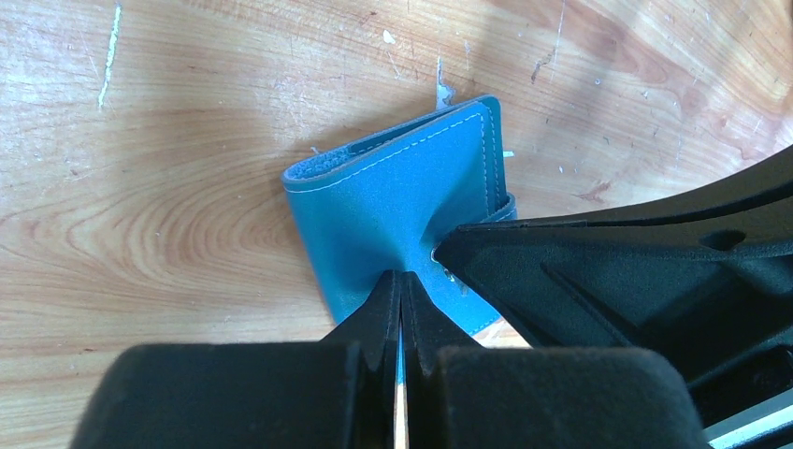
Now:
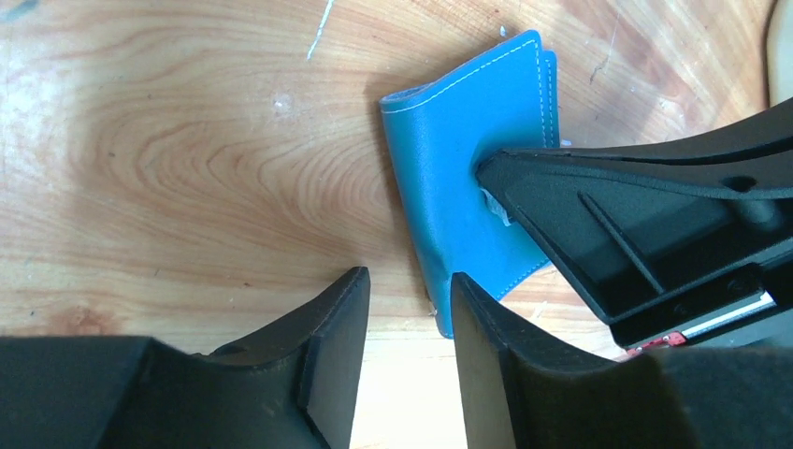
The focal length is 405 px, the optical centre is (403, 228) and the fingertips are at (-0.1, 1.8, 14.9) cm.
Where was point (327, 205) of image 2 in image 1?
[175, 259]
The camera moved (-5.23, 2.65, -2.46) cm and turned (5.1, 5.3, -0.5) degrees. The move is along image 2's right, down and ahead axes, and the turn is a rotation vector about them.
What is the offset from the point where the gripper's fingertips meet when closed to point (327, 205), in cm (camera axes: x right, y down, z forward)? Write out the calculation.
Same point in image 1: (175, 259)
Lens distortion: small
Corrected for the turn = (175, 259) rotated by (-5.1, -5.3, 0.5) degrees = (119, 296)
Parallax in x = 119 - 327 = -208 px
Pixels from centre = 119 - 403 = -284 px
Depth = (focal length * move right - pixels from centre * move ahead) / parallax = (405 * (-5.23) - (-284) * (-2.46)) / (-208) = (-2118.15 - 698.64) / (-208) = -2816.79 / (-208) = 13.5 cm
Right of the camera = (x - centre x) * depth / focal length = (327 - 403) * 13.5 / 405 = -2.5 cm
Down from the camera = (y - centre y) * depth / focal length = (205 - 228) * 13.5 / 405 = -0.8 cm
Offset = (right, down, depth) - fingertips = (-2.5, -0.8, 13.5) - (-0.1, 1.8, 14.9) = (-2.4, -2.6, -1.4) cm
If I closed now, would that point be between the fingertips? no
